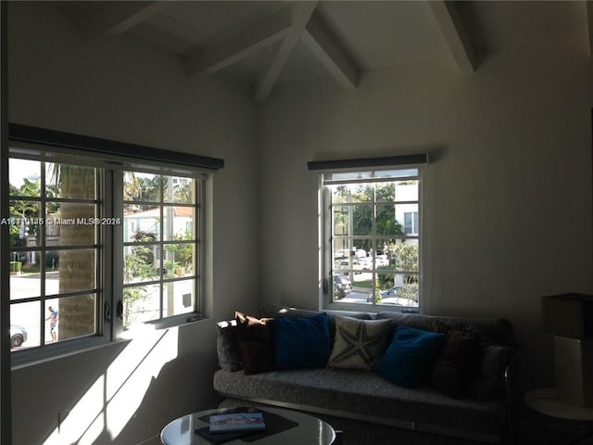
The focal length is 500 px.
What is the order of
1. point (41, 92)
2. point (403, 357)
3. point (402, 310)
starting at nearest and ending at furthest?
point (41, 92)
point (403, 357)
point (402, 310)

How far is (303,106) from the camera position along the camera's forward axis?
14.1 feet

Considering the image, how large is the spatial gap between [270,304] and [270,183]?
1.06 meters

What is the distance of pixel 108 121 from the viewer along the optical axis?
10.2ft

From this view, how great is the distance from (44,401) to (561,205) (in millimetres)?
3391

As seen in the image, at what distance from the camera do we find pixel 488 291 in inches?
141

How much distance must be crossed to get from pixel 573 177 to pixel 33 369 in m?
3.48

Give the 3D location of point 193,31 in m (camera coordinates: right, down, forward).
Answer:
(-0.69, -1.29, 3.37)

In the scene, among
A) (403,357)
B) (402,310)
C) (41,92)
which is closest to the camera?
(41,92)

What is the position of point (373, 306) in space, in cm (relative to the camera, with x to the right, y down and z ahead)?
(63, 68, 409)

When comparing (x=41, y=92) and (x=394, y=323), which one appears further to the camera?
(x=394, y=323)

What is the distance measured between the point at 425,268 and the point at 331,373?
1068 mm

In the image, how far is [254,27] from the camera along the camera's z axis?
3.38 metres

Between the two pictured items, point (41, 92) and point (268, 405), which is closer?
point (41, 92)

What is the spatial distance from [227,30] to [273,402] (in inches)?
100

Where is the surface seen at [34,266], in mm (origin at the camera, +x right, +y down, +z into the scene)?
(-1440, 242, 2760)

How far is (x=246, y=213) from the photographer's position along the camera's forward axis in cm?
432

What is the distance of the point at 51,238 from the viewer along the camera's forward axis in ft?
9.36

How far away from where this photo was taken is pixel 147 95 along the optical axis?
3404 millimetres

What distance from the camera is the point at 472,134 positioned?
3.66 metres

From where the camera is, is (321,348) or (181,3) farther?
(321,348)

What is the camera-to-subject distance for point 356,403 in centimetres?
310

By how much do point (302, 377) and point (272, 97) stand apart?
2.41m
